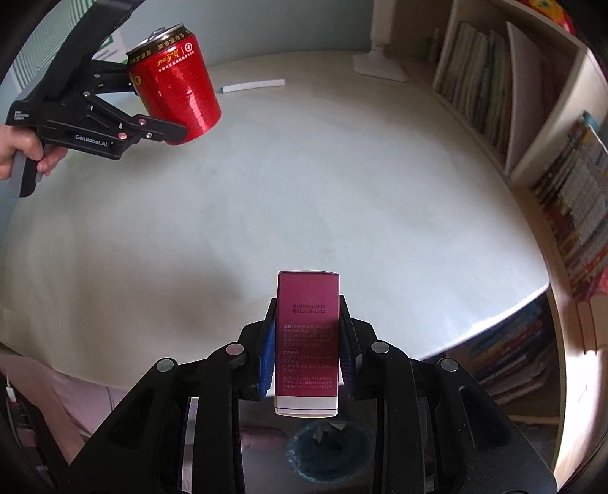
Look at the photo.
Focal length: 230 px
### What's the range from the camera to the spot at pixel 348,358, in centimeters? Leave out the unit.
7.5

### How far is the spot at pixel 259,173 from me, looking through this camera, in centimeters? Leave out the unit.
24.2

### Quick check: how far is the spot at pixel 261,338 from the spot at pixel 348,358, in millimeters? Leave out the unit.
33

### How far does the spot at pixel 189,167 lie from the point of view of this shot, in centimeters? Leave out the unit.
25.2

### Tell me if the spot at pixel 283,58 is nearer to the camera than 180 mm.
No.

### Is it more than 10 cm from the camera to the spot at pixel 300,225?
Yes.

